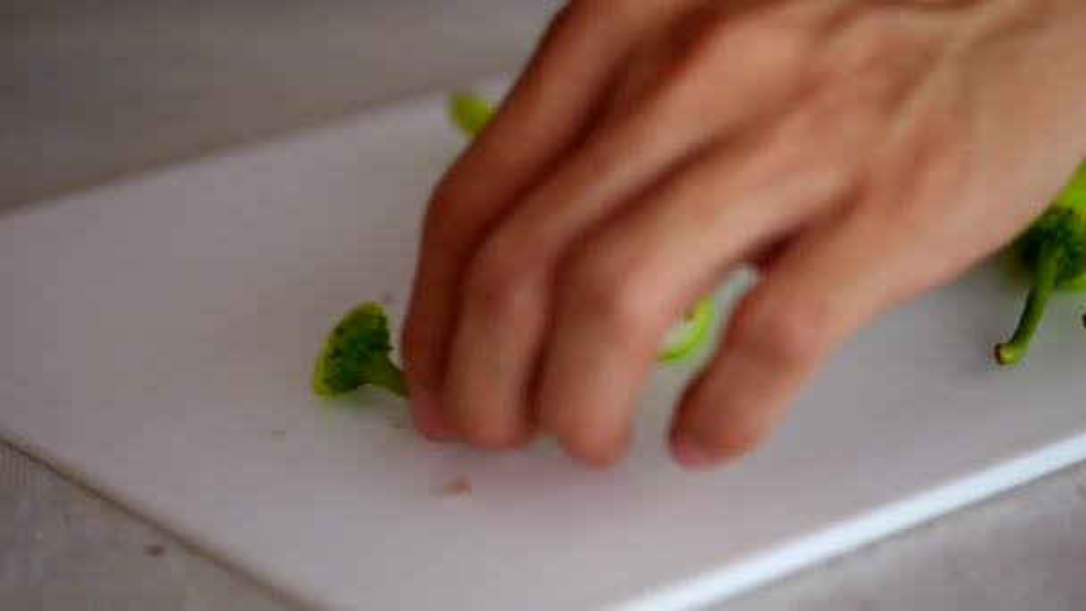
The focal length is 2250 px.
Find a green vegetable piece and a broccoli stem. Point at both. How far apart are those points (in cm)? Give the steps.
Green vegetable piece: pixel (358, 354), depth: about 48.1 cm
Broccoli stem: pixel (1033, 304), depth: about 49.0 cm
Offset in the image plane: about 14.7 cm
Depth offset = 49.0 - 48.1 = 0.9 cm
Total distance = sqrt(offset in the image plane^2 + depth offset^2) = sqrt(14.7^2 + 0.9^2) = 14.7 cm
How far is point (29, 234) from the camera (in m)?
0.559
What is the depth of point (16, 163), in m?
0.618
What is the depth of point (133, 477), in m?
0.472
